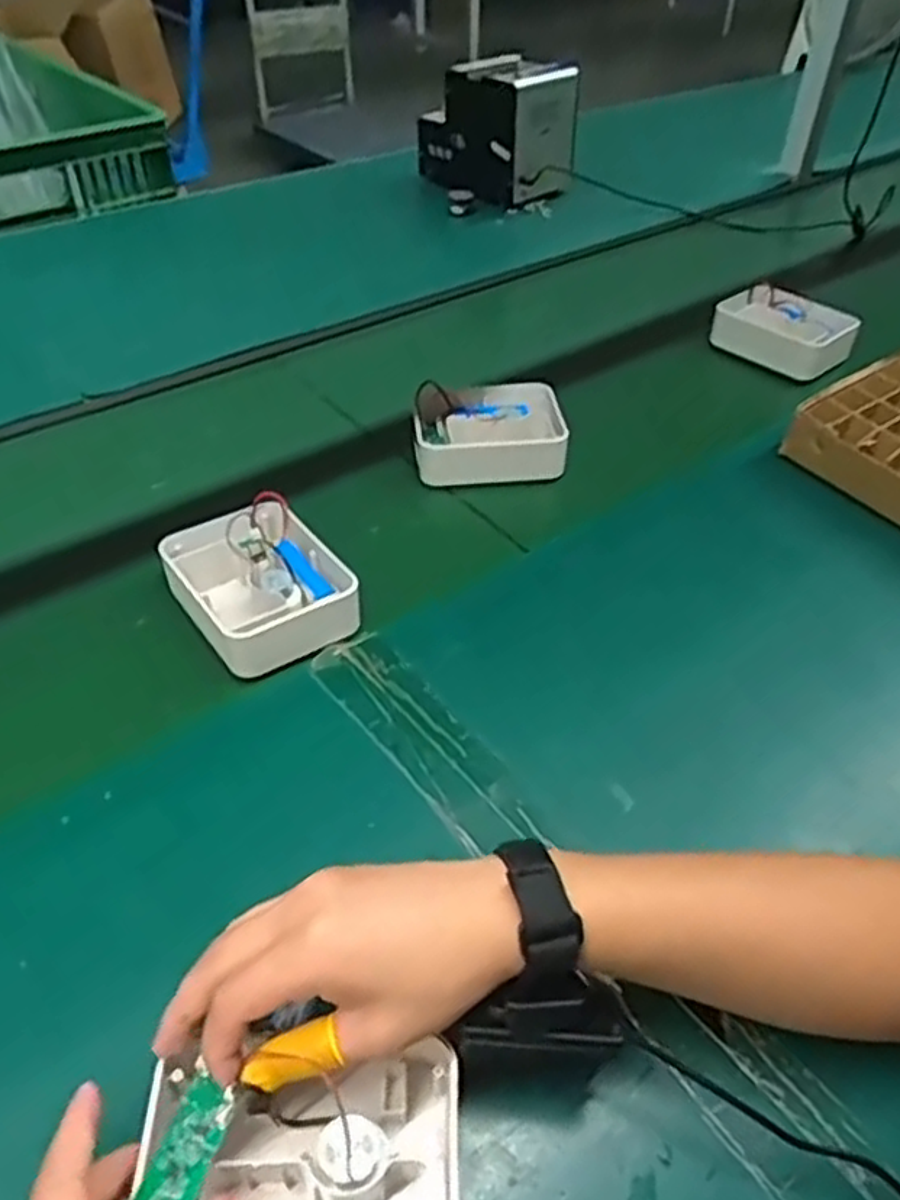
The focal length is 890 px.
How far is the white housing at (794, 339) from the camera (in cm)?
95.0
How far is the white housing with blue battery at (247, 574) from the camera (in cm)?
62.5
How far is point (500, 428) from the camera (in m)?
0.763
